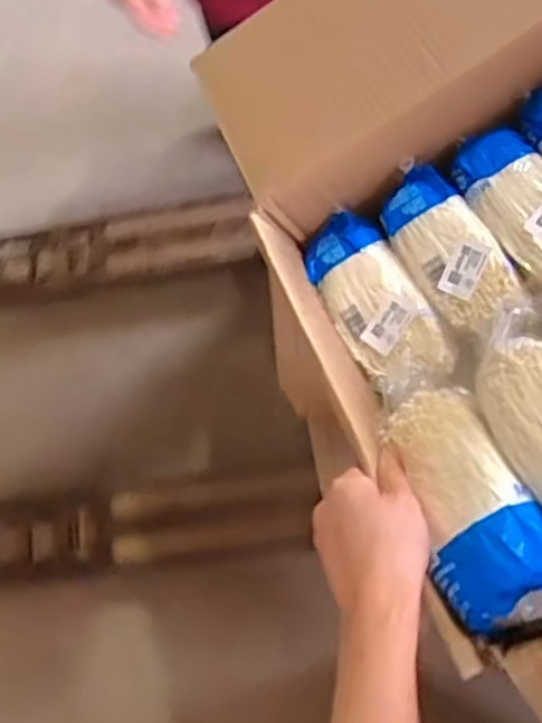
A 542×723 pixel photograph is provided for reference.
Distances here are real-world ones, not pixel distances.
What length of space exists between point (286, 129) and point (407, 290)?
174 millimetres

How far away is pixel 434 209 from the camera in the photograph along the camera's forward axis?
611mm

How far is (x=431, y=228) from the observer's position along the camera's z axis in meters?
0.61

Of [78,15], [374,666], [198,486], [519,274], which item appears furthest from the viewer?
[78,15]

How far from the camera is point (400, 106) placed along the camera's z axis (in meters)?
0.57

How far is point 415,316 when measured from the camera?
2.003ft

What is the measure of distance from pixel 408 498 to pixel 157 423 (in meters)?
1.16

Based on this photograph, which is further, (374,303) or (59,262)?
(59,262)

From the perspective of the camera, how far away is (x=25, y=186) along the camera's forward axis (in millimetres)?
1636

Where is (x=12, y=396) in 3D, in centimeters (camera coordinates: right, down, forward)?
(-62.6, 7.3, 177.8)

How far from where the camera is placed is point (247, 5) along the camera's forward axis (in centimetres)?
104.5

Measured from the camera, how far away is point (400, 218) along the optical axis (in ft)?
2.06

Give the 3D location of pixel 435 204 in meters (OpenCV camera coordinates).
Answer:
(0.146, -0.140, 0.614)

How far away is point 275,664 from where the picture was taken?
4.776 feet

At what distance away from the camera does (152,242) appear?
144.9cm

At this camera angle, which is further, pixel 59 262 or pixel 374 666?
pixel 59 262

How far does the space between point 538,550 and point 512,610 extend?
0.122 ft

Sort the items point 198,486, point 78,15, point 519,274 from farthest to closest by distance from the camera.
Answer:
point 78,15 > point 198,486 > point 519,274

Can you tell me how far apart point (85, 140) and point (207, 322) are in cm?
52.2

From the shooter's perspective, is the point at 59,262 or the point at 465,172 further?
the point at 59,262

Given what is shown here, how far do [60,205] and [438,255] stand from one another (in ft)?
4.18

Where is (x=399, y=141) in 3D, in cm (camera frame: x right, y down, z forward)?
(11.4, -19.4, 60.3)

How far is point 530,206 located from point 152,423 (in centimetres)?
115.2
